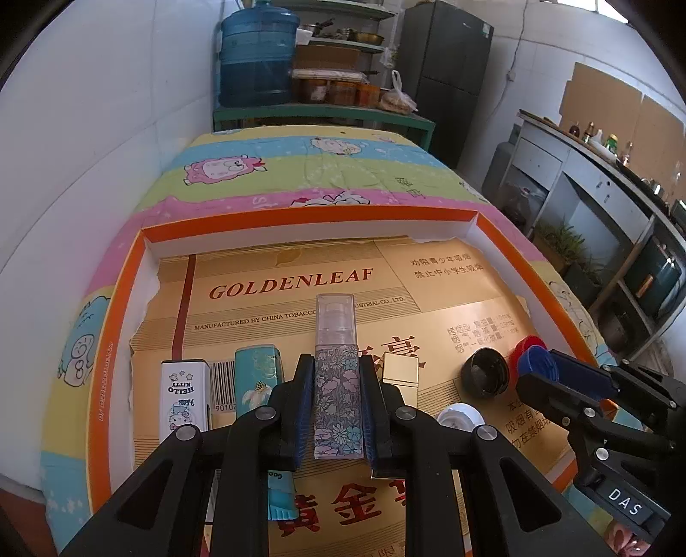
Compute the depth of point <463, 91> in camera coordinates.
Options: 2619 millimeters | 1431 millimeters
1431 millimeters
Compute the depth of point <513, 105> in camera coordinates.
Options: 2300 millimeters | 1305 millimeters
1305 millimeters
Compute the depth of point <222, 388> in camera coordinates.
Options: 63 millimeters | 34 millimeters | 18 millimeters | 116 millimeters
116 millimeters
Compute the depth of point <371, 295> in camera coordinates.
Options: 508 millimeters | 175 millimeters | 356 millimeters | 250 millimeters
175 millimeters
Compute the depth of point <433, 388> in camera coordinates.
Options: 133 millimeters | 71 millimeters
133 millimeters
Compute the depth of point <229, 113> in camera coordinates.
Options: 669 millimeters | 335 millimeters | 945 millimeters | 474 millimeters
669 millimeters
